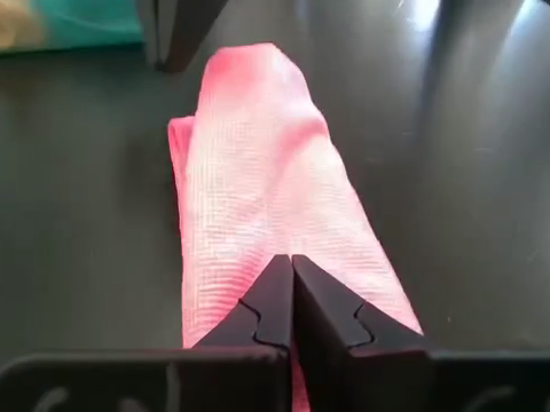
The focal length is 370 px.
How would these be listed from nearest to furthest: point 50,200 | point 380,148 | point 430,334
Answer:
point 430,334 < point 50,200 < point 380,148

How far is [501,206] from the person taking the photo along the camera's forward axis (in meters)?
0.191

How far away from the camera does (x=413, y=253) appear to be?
6.70 inches

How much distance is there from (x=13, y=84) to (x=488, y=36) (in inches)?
14.70

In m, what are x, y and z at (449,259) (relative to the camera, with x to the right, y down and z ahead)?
(0.078, 0.024, 0.169)

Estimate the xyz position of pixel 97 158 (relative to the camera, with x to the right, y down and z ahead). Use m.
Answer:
(-0.100, -0.027, 0.204)

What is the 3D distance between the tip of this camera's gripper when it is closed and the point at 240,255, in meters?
0.017

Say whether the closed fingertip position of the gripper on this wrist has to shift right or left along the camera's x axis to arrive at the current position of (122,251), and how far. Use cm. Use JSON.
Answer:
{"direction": "left", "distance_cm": 7.4}

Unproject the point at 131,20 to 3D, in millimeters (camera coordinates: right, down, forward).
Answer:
(-108, -140, 273)

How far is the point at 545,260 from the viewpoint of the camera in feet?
0.560

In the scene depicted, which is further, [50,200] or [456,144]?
[456,144]

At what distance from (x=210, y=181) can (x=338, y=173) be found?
46mm

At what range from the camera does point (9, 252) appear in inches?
6.36

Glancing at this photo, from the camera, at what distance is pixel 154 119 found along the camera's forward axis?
8.98 inches

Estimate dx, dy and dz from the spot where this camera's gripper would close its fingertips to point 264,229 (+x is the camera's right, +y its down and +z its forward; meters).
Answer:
(-0.008, -0.013, 0.009)

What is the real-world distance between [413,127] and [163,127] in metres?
0.153

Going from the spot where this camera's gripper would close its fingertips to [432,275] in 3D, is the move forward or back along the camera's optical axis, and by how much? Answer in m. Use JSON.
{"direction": "forward", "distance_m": 0.054}

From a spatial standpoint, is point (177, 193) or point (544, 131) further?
point (544, 131)

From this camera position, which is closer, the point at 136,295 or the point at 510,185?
the point at 136,295

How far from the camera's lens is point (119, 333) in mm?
140

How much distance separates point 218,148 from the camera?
138mm

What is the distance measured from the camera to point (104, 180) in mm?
193

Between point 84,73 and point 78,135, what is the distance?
7.2cm

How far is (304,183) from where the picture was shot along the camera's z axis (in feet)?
0.429

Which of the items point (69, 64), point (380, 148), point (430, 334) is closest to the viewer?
point (430, 334)

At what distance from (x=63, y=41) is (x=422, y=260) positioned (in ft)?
0.956

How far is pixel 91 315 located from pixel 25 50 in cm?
24.1
